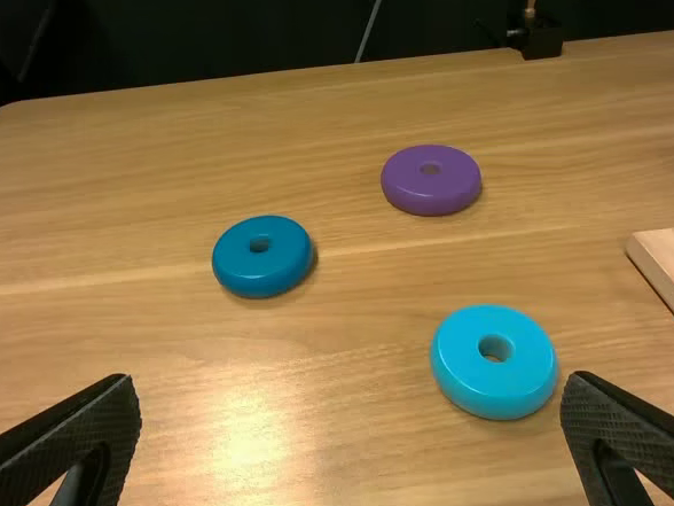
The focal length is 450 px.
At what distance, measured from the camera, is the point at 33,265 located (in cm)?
33.2

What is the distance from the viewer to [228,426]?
227mm

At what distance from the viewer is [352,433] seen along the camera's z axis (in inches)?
8.57

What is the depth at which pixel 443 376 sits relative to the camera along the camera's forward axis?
0.220 meters

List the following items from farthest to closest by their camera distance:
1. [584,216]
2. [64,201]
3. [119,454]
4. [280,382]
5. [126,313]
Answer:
[64,201]
[584,216]
[126,313]
[280,382]
[119,454]

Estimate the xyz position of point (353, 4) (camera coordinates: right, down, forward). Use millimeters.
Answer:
(21, -320, 567)

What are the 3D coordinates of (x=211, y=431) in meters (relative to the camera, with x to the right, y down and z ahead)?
(-0.062, 0.089, 0.225)

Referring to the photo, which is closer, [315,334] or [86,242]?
[315,334]

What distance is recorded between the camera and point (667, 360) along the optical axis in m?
0.229

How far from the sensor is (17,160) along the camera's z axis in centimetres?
45.7

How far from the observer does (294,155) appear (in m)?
0.415

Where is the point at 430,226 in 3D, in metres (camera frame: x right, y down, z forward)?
(0.068, -0.019, 0.325)

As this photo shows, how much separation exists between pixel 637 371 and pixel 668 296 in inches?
2.18

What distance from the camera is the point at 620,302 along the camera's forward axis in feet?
0.851

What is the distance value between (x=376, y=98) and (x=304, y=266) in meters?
0.275

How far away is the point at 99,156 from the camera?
1.472ft

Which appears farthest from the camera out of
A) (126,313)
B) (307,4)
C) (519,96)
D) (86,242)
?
(307,4)

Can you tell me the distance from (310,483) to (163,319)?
0.140 meters

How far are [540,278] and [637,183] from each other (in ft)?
0.464

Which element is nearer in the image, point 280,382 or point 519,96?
point 280,382

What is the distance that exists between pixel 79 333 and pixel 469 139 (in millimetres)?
346

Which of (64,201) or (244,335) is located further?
(64,201)

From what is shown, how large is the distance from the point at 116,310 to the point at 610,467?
0.954 feet
